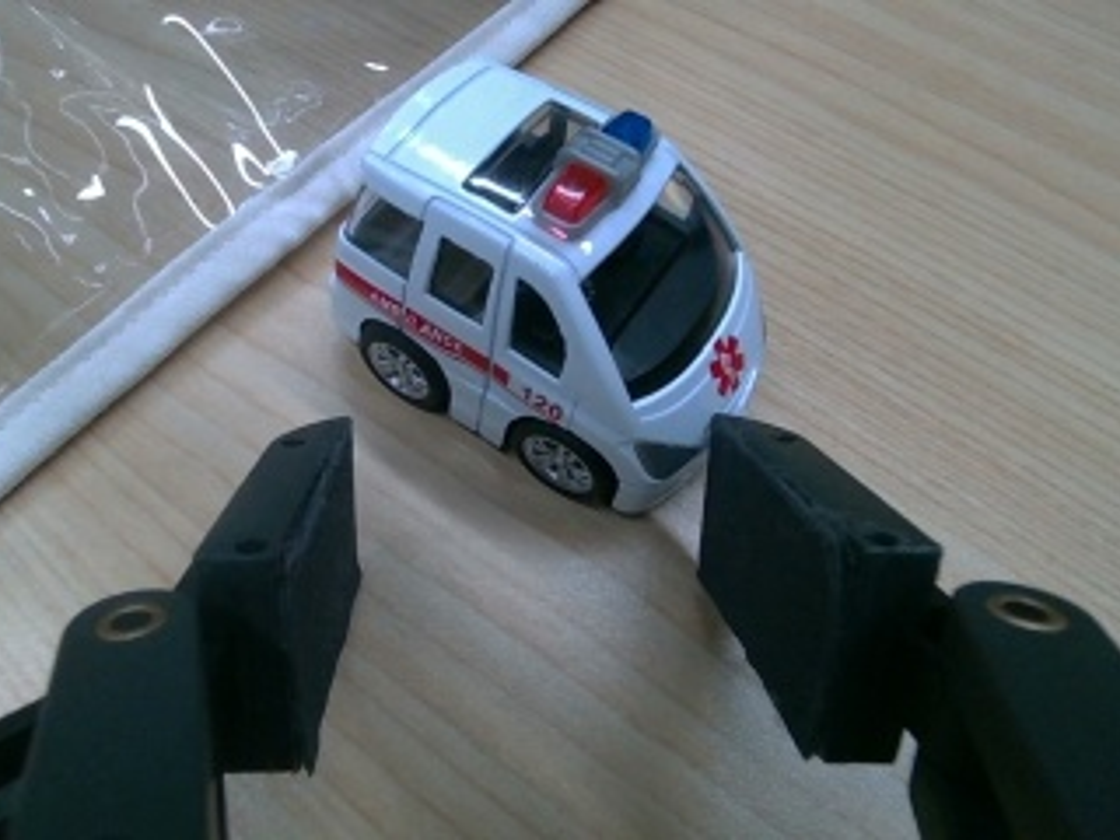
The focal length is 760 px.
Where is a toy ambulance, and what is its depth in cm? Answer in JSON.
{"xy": [551, 288], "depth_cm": 8.0}
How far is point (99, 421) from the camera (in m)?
0.120
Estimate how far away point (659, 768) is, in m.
0.098
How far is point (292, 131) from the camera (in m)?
0.153
